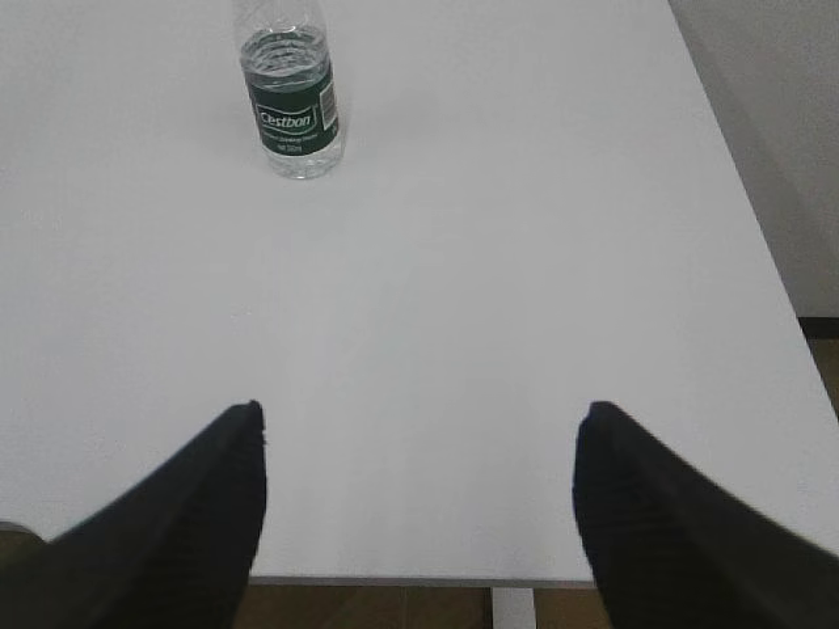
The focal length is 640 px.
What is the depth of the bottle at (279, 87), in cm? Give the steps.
True size ≈ 5.6 cm
Edge pixels: (249, 94), (333, 77)
Size in the image = √((333 - 249)² + (94 - 77)²) = 86 px
Distance from the camera = focal length · true size / size in the image = 640 · 5.6 / 86 = 41.7 cm
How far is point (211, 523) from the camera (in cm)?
8.9
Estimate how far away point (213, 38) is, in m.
0.572
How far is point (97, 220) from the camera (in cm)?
44.4
